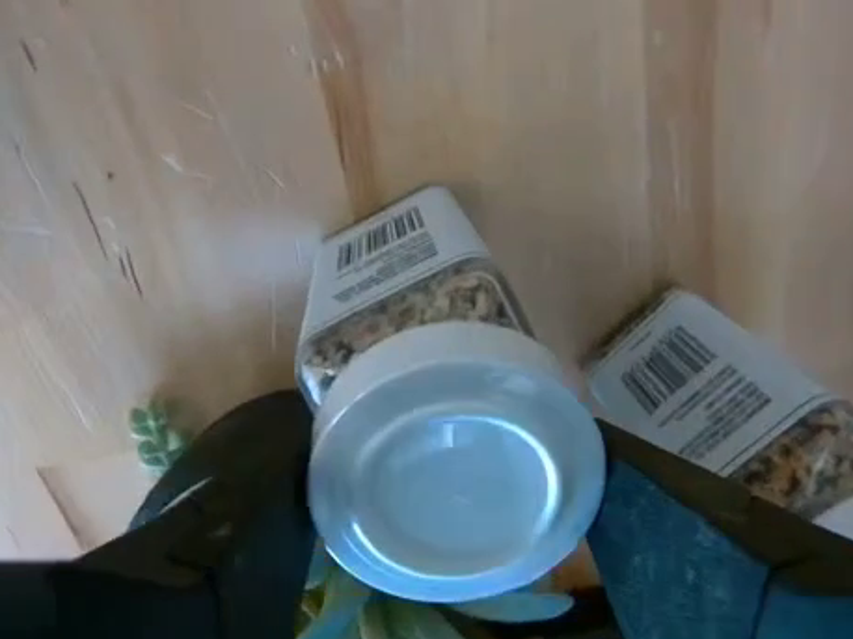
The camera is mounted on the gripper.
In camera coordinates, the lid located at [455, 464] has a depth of 3.4 in.
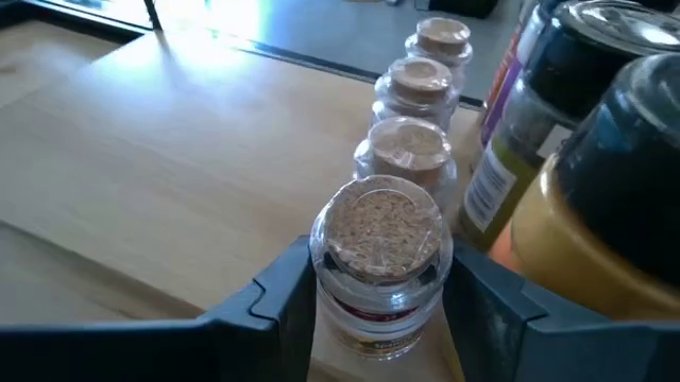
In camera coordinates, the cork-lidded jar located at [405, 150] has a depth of 4.7 in.
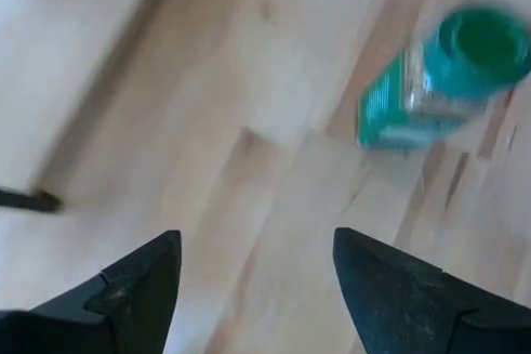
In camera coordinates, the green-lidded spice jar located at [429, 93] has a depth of 6.7 in.
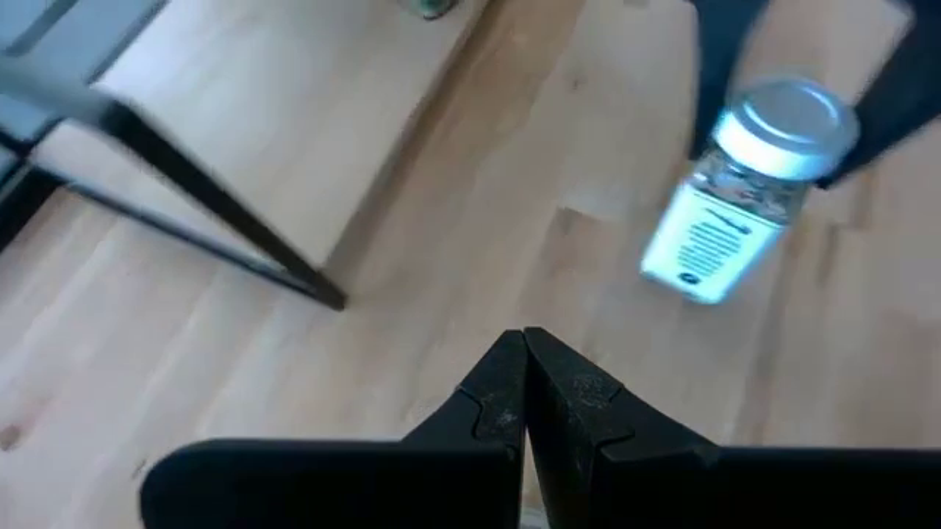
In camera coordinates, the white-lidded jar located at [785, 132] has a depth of 6.4 in.
